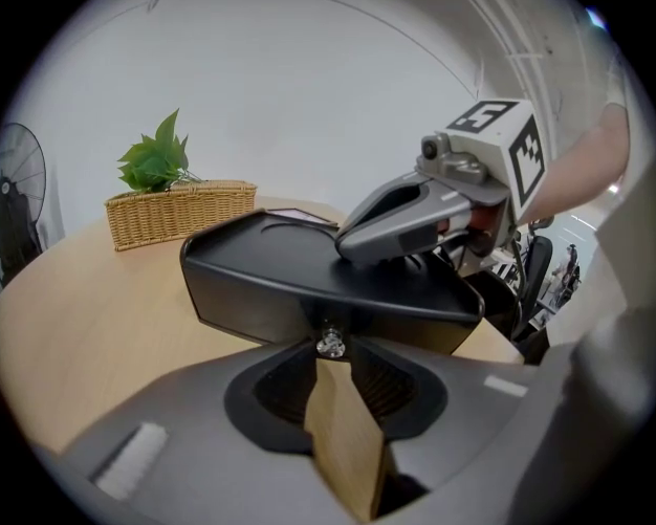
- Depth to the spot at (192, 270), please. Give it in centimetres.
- Approx. 9.5 cm
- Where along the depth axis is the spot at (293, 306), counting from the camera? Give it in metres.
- Approx. 0.100 m
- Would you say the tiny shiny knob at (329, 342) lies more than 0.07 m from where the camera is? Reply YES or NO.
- YES
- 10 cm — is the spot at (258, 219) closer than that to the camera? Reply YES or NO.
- NO
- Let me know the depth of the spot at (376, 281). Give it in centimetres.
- Approx. 11.8 cm
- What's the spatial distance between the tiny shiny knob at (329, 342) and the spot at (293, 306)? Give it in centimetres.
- Approx. 3.4 cm
